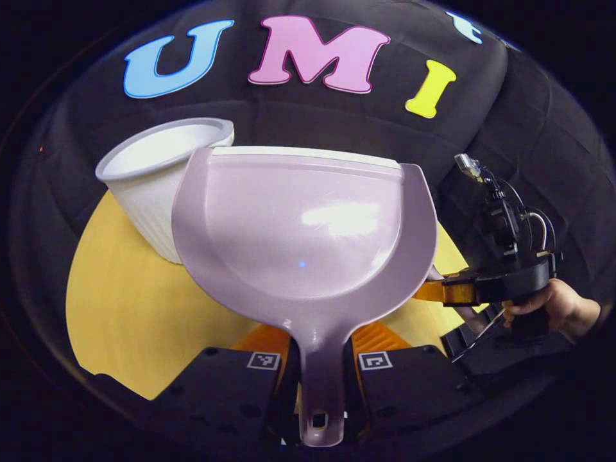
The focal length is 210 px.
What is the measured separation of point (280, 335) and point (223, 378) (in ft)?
0.163

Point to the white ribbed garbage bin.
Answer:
(149, 173)

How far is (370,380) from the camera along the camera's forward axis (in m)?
0.053

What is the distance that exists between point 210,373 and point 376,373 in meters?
0.065

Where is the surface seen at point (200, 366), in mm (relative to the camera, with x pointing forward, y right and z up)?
(58, -45, -62)

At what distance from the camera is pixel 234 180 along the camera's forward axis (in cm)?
13.9

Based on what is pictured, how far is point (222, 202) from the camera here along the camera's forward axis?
136 mm

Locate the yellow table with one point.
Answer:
(120, 314)

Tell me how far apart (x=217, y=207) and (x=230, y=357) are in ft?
0.358

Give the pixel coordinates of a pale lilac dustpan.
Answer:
(299, 231)

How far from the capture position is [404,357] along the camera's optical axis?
0.063m

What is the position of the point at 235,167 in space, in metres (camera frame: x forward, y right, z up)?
(0.139, -0.054, 0.054)

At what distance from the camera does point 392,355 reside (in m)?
0.067

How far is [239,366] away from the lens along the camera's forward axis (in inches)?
2.46

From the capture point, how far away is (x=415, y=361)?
59mm

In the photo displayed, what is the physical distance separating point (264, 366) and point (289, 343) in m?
0.029

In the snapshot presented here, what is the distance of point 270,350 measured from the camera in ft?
0.278
